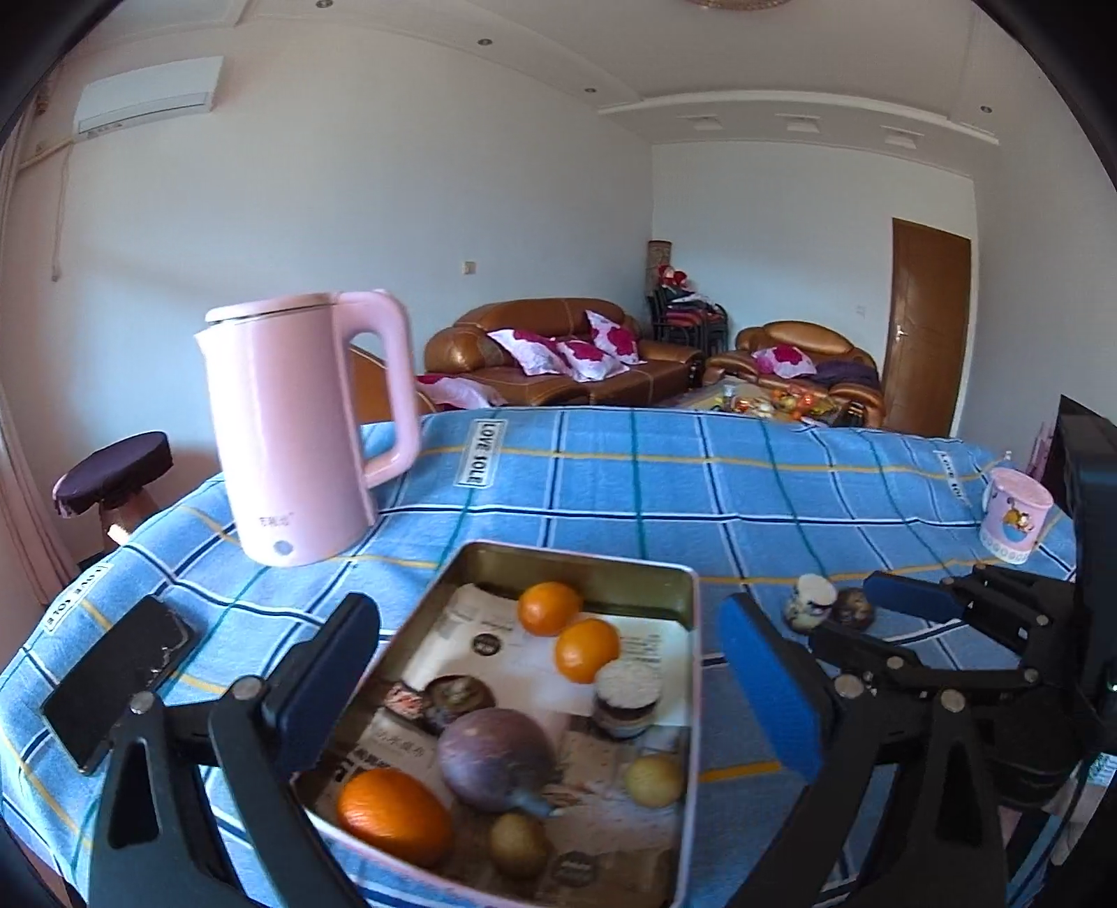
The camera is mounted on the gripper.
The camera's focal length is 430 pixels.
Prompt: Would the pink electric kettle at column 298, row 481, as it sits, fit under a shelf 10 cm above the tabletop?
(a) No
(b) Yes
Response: a

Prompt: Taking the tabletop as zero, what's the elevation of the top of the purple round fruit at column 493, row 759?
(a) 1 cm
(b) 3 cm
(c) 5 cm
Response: c

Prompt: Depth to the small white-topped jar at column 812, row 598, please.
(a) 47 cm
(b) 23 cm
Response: b

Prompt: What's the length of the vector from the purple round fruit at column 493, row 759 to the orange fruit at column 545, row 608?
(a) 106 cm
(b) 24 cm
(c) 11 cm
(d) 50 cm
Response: c

